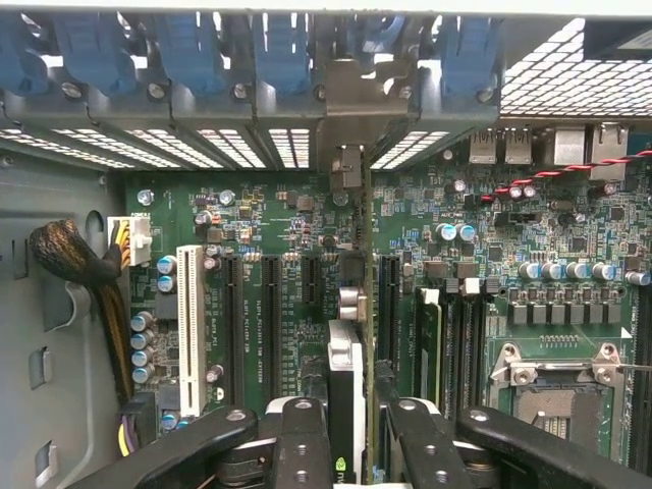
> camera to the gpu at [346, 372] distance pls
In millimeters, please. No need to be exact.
Around 132 millimeters.
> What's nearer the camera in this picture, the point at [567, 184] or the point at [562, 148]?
The point at [562, 148].
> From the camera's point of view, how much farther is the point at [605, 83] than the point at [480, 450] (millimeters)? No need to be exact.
Around 41 millimeters.
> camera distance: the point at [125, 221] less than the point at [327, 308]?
Yes.
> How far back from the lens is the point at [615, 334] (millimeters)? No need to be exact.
Around 219 millimeters.
